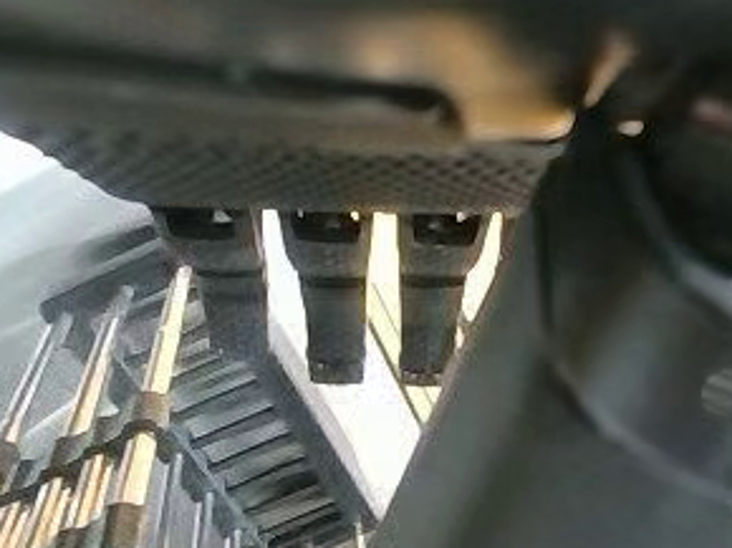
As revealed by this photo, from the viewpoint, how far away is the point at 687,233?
0.05 metres

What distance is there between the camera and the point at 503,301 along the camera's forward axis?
0.196ft

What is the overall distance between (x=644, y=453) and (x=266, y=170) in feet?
0.16

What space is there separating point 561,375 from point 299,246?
8.5 cm

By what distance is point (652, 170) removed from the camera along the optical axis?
5.4 cm

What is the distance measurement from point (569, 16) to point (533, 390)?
2.4 cm

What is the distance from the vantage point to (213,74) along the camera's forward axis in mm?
59

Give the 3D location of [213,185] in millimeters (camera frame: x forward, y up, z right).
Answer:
(86, 8, -16)

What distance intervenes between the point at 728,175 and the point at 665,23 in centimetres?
1.0

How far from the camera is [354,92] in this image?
0.06m

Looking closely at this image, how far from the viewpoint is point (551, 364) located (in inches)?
2.09

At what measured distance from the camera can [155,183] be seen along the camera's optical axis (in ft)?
0.28

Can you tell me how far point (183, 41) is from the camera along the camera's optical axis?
0.06m

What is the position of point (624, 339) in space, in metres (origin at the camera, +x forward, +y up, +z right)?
(0.050, -0.004, 0.017)

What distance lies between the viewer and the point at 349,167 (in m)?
0.08

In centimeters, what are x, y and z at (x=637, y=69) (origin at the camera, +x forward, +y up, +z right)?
(5.3, 1.3, 1.8)
